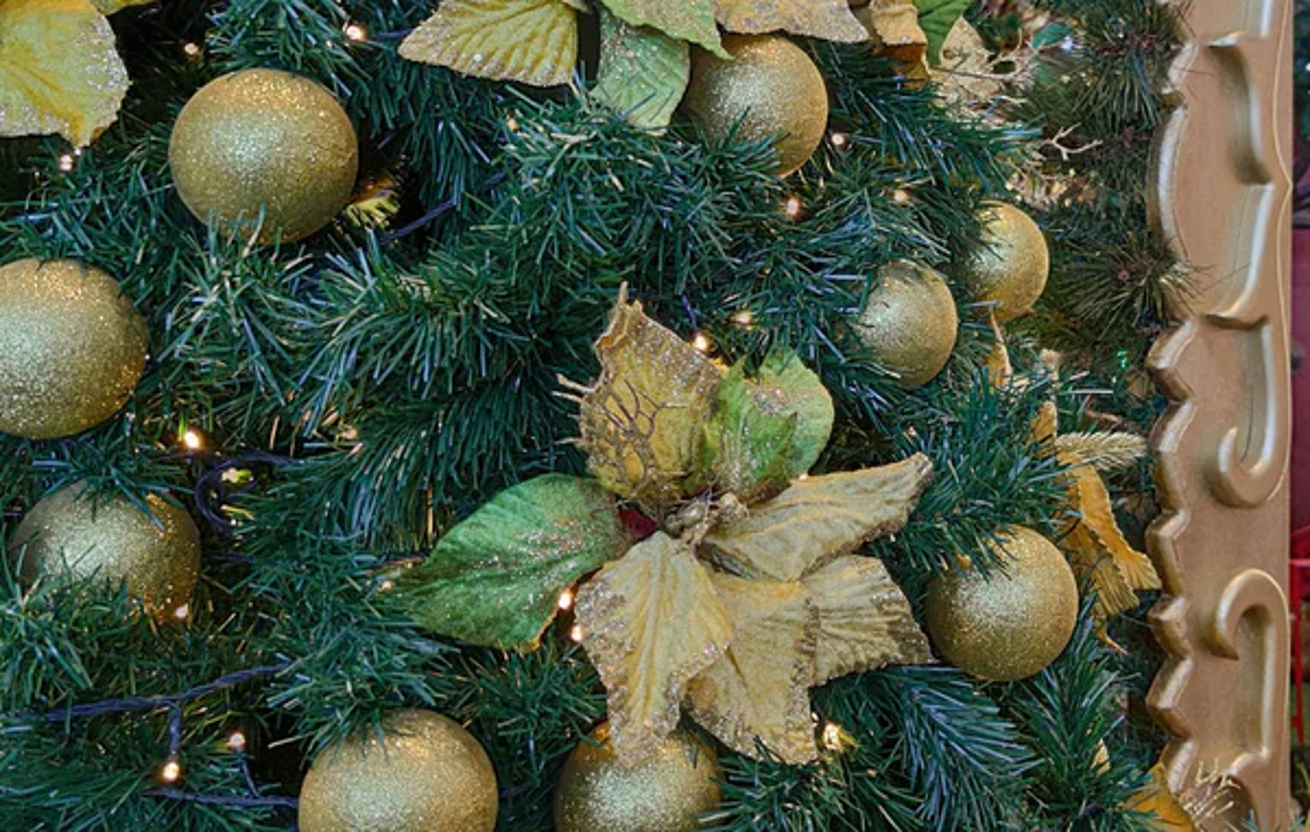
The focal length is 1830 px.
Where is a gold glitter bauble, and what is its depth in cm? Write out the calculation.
Position in the image: (265, 153)
Endpoints: (173, 138), (356, 171)
Size in the image = √((356 - 173)² + (171 - 138)²) = 186 px
True size ≈ 10.0 cm
Distance from the camera = focal length × true size / size in the image = 1830 × 10.0 / 186 = 98.4 cm
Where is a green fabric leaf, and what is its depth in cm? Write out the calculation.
Position in the image: (516, 562)
Endpoints: (420, 623), (612, 498)
Size in the image = √((612 - 420)² + (623 - 498)²) = 229 px
True size ≈ 12.2 cm
Distance from the camera = focal length × true size / size in the image = 1830 × 12.2 / 229 = 97.5 cm
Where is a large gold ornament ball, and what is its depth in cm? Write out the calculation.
Position in the image: (112, 544)
Endpoints: (18, 527), (199, 564)
Size in the image = √((199 - 18)² + (564 - 527)²) = 185 px
True size ≈ 10.2 cm
Distance from the camera = focal length × true size / size in the image = 1830 × 10.2 / 185 = 100.9 cm
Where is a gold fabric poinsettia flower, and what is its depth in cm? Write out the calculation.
Position in the image: (704, 557)
Endpoints: (455, 527), (887, 575)
Size in the image = √((887 - 455)² + (575 - 527)²) = 435 px
True size ≈ 23.8 cm
Distance from the camera = focal length × true size / size in the image = 1830 × 23.8 / 435 = 100.1 cm
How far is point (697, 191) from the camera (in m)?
1.011
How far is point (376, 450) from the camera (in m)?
1.006
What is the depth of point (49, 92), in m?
1.005
